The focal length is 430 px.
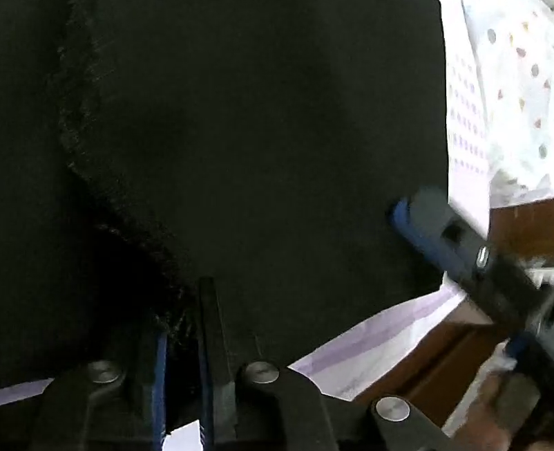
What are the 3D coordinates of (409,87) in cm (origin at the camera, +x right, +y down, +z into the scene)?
(8.7, -8.4, 25.3)

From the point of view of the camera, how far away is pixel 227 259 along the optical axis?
13.9 centimetres

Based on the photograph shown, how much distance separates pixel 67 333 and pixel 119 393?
37mm

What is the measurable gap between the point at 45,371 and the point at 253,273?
7.8 centimetres

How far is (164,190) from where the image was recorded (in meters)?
0.12

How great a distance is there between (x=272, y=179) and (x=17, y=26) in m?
0.10

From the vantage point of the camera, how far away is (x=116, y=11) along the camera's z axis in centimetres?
10.3

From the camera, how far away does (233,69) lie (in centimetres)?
14.0

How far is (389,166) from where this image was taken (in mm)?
230

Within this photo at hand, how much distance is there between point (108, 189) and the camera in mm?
104

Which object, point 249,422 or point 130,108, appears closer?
point 249,422

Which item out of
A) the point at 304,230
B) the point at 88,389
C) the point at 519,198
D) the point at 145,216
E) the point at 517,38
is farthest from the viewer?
the point at 519,198

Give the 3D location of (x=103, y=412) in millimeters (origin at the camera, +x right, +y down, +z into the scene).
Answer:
(-28, 34, 66)

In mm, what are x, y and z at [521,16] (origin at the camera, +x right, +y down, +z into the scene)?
(599, -441, 787)

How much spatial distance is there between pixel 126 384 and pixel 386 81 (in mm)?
213

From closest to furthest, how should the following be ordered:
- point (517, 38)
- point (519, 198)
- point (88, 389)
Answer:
point (88, 389), point (517, 38), point (519, 198)

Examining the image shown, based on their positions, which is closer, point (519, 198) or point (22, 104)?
point (22, 104)

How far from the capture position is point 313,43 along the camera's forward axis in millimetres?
178

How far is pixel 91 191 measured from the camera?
10.1 centimetres

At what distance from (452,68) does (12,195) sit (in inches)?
17.85

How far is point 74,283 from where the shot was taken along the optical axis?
9.8 centimetres

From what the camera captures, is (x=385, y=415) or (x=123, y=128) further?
(x=123, y=128)
